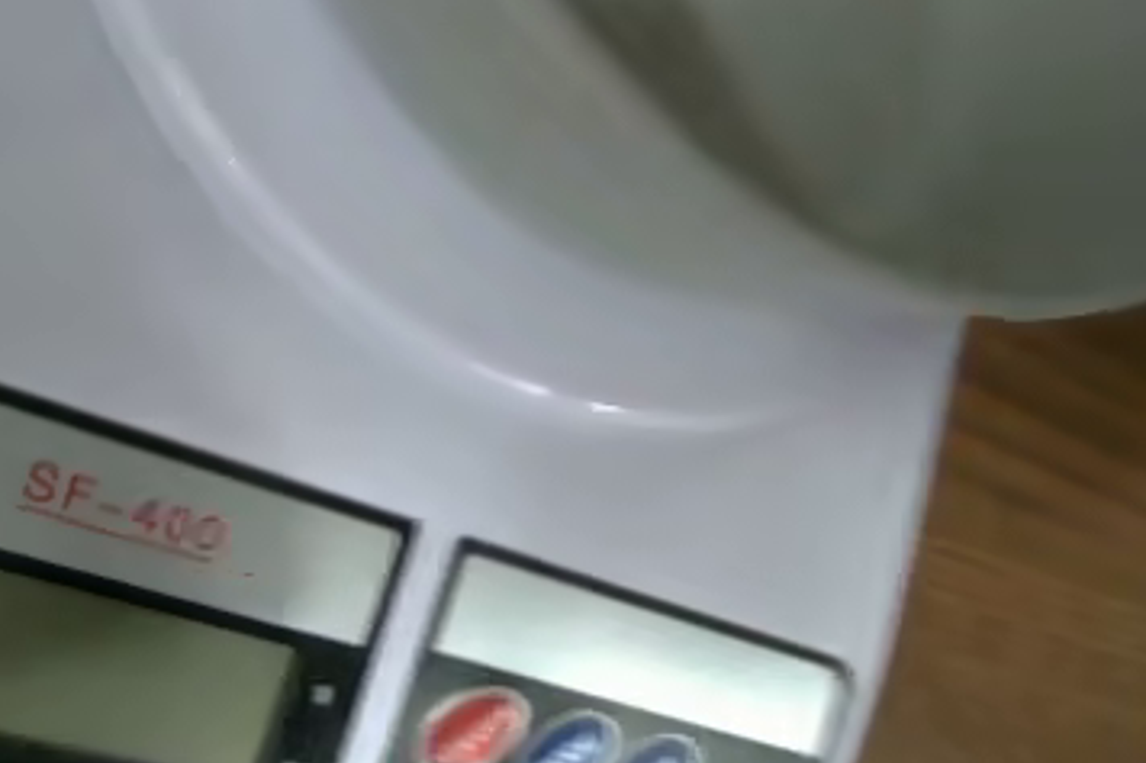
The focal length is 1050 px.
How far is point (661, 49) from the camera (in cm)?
12.4
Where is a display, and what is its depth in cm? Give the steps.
Position in the image: (56, 677)
Opposite edges: (31, 739), (70, 589)
Size in pixels = sqrt((70 - 31)^2 + (739 - 589)^2) = 155 px
Real size: about 1.8 cm
Depth = focal length * real size / size in pixels = 1050 * 1.8 / 155 = 12.2 cm
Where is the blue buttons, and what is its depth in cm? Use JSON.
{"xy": [568, 758], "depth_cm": 14.4}
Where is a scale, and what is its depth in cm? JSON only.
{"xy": [751, 536], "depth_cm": 15.1}
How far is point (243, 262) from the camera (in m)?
0.122
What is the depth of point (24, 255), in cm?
11.4
